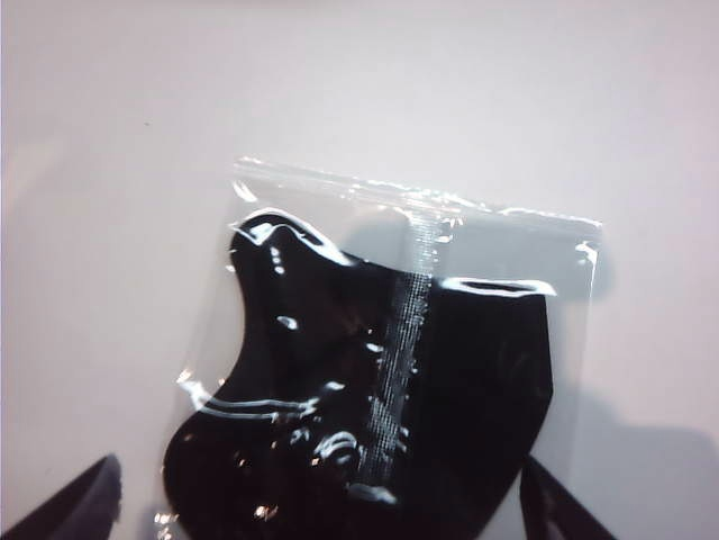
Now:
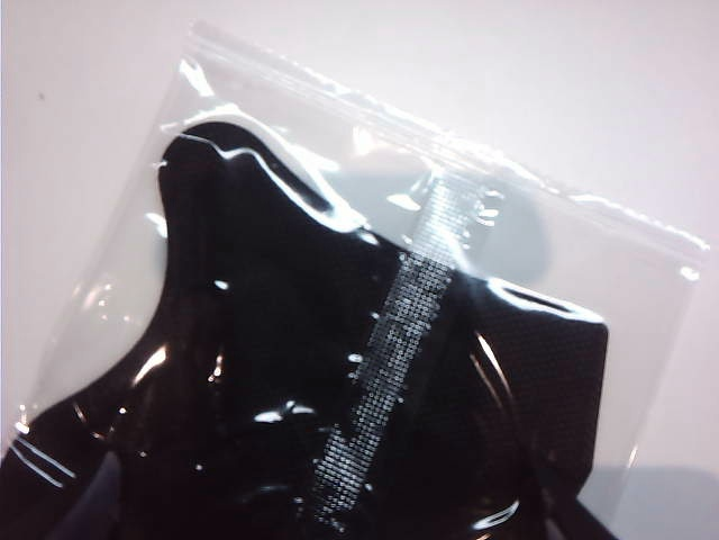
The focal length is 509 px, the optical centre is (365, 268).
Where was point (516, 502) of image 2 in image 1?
on the gripper
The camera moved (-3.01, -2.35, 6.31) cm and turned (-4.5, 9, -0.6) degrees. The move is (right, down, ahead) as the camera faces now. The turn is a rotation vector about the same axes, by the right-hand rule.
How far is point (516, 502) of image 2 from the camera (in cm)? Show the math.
Same point in image 1: it moves with the camera, so can't triangulate
Depth by eye ≈ 9.2 cm
